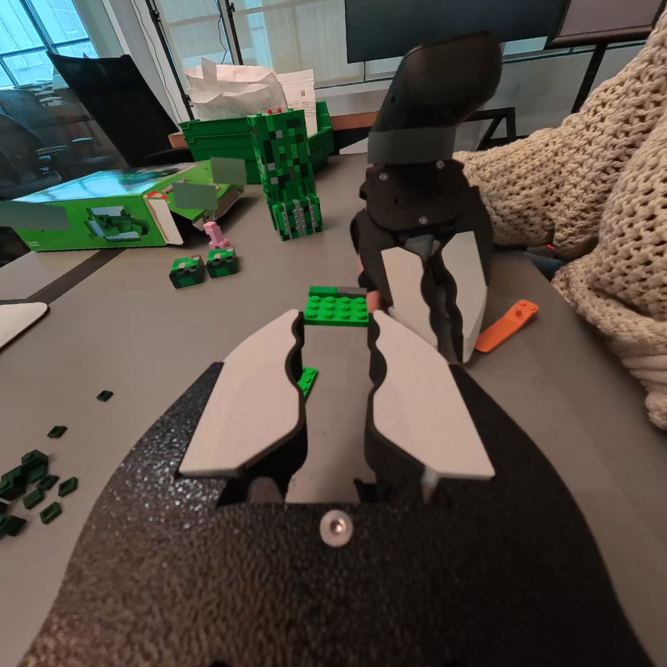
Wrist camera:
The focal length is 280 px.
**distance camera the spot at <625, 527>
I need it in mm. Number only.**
131

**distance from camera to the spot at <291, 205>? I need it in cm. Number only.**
38.7

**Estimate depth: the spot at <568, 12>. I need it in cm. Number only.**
73.6

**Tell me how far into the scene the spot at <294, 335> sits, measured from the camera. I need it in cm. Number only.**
10.9

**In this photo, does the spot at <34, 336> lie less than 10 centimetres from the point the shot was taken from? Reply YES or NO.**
NO

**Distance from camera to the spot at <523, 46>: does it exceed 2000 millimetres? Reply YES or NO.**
YES

